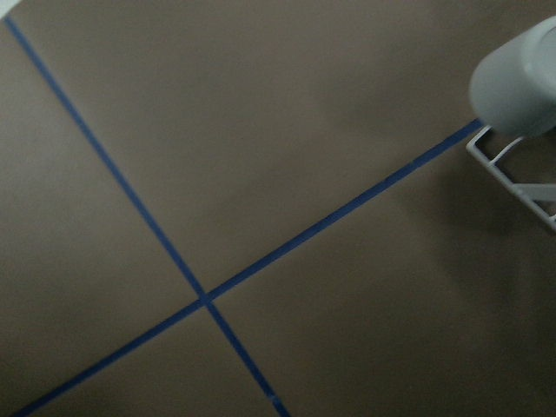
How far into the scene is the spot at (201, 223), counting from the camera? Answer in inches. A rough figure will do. 17 in
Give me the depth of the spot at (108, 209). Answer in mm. 457 mm
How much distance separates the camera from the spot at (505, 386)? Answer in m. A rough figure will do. 0.41 m
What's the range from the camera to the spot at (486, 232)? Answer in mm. 406 mm
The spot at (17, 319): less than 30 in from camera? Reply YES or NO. YES
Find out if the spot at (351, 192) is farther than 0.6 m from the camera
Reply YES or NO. NO
